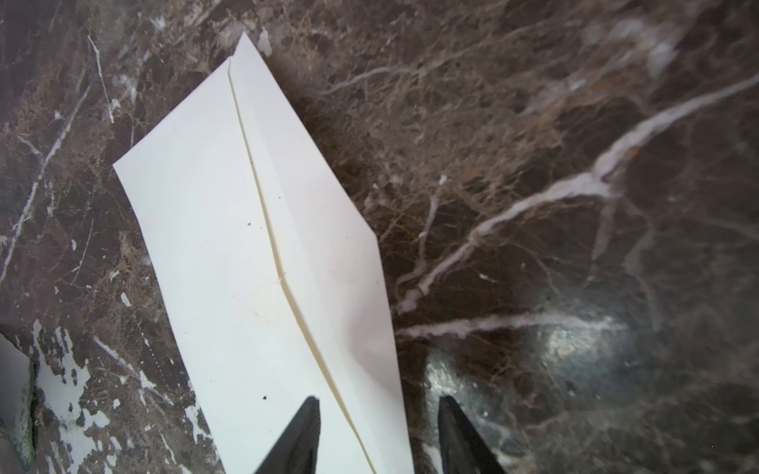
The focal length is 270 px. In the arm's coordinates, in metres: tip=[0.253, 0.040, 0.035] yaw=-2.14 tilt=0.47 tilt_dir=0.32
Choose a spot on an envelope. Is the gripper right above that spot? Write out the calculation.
Envelope: at (259, 237)
Where the gripper would land: (395, 348)
Offset right in the image ≈ -0.075 m
Offset up in the image ≈ 0.042 m
Image right, in the arm's axes = (cos(yaw), sin(yaw)) = (cos(-2.14), sin(-2.14)) = (-0.539, -0.842)
Image up, in the arm's axes = (-sin(yaw), cos(yaw)) = (0.842, -0.539)
Move = offset right × image right + offset up × image up = -0.075 × (-0.539, -0.842) + 0.042 × (0.842, -0.539) = (0.076, 0.041) m
Target = tip + move = (0.253, 0.040) + (0.076, 0.041) = (0.329, 0.081) m
Length of the move = √(0.076² + 0.041²) = 0.086 m
Lined up (within 0.02 m)? 0.086 ≥ 0.02, so no
